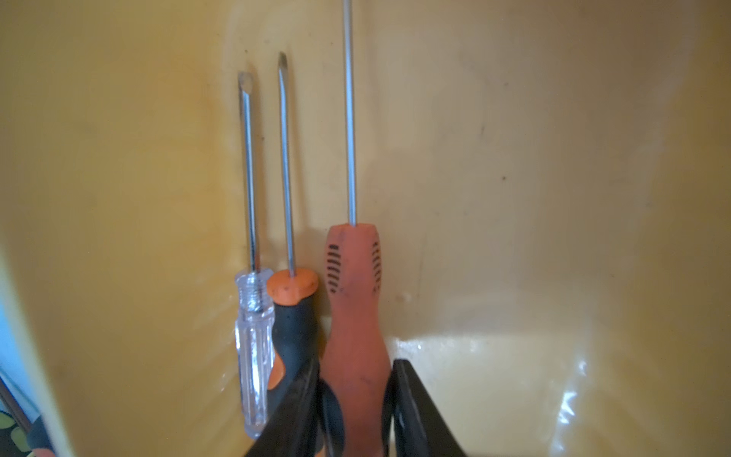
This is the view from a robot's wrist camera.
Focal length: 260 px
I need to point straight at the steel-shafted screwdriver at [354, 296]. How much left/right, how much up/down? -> left by 0.1 cm, up by 3.5 cm
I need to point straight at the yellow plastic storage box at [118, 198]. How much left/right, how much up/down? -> left by 6.3 cm, up by 6.4 cm
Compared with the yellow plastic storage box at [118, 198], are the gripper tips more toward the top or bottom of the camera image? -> bottom
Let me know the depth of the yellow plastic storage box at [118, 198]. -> 6.7 cm
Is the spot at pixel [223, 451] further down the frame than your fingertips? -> yes
